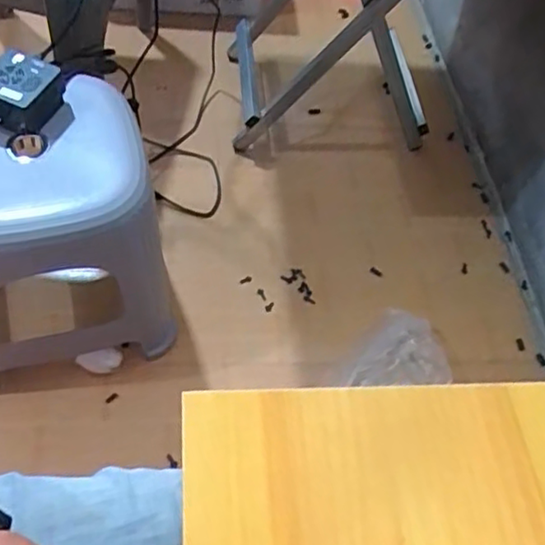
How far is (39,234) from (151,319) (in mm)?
228

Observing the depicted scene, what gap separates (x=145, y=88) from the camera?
3.861 ft

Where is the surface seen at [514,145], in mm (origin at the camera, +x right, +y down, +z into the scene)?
(407, -215, 1069)

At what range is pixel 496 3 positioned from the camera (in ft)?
3.65

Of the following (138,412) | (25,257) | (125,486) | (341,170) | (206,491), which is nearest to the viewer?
(206,491)

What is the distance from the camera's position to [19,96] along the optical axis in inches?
26.75

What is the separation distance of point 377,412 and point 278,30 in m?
1.05

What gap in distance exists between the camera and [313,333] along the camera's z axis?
3.129 ft

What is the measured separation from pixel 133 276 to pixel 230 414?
1.419 ft

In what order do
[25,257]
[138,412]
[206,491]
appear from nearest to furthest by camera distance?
1. [206,491]
2. [25,257]
3. [138,412]

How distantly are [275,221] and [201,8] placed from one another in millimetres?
606

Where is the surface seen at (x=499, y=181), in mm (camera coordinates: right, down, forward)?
(391, -158, 1100)

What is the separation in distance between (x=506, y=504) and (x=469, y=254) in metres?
0.73

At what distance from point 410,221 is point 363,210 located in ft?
0.26

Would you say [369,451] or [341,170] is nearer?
[369,451]

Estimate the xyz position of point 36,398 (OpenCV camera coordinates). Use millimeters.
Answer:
(-309, 164, 840)

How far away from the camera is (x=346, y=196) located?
1.09 metres

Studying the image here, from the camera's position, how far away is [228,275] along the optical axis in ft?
3.21

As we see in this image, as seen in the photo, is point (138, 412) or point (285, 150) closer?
point (138, 412)

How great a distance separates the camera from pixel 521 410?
0.39m

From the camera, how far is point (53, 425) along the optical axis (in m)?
0.82

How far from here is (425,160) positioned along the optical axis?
1.18 m
